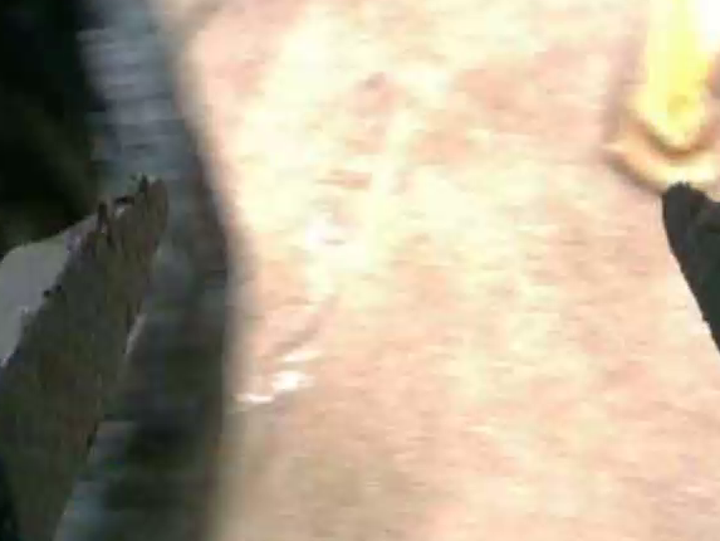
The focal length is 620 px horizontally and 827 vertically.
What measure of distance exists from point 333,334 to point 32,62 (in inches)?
10.89

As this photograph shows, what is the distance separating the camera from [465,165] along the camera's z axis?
0.542 meters

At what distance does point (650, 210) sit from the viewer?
1.559 ft

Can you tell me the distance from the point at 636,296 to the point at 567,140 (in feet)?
0.471

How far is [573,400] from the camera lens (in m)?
0.399

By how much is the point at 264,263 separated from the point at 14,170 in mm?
266

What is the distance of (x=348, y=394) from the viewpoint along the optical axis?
0.435 m

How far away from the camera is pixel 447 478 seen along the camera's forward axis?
0.387 metres

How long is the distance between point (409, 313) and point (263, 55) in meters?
0.360

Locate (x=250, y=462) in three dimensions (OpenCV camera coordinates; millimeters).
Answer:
(-73, 96, 419)

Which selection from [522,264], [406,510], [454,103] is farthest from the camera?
[454,103]

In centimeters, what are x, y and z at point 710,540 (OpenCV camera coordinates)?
(19.2, 11.0, 33.9)

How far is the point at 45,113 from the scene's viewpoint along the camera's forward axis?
24.2cm

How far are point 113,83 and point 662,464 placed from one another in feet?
1.115

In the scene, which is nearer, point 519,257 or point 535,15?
point 519,257

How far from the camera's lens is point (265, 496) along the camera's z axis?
404mm

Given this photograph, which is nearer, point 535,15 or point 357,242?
point 357,242

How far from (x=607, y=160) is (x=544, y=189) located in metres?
0.059

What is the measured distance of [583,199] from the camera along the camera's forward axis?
0.493 m

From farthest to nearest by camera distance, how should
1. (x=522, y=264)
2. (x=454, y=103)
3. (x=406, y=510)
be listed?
(x=454, y=103) → (x=522, y=264) → (x=406, y=510)

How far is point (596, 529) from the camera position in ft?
1.161

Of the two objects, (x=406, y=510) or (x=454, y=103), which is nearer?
(x=406, y=510)

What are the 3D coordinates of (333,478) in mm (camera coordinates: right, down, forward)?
(-17, 100, 401)
